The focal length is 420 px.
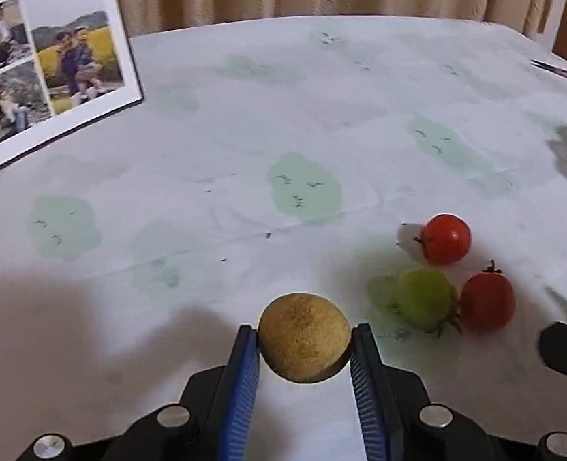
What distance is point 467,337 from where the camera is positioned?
7.26 inches

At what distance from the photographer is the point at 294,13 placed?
2.610 ft

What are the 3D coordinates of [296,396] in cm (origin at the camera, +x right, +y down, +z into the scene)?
(0.5, 6.9, 16.6)

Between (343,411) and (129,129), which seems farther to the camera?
(129,129)

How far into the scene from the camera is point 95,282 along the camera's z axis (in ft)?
0.677

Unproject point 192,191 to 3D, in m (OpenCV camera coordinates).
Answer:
(-0.057, -0.024, 0.259)

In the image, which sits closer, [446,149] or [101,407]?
[101,407]

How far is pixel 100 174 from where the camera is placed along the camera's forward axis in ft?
0.893

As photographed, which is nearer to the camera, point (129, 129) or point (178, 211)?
point (178, 211)

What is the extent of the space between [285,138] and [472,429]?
0.843ft

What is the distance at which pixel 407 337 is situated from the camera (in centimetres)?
18.7

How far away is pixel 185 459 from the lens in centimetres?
6.8

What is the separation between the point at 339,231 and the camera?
236 millimetres

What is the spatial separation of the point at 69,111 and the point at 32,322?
19.3 centimetres

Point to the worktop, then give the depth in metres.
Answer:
(241,162), 0.280 metres

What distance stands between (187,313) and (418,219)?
0.144 metres

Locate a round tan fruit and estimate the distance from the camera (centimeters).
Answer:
(304, 337), 11.1 centimeters

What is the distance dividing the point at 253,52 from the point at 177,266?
29.0cm

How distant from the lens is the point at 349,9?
0.884 metres
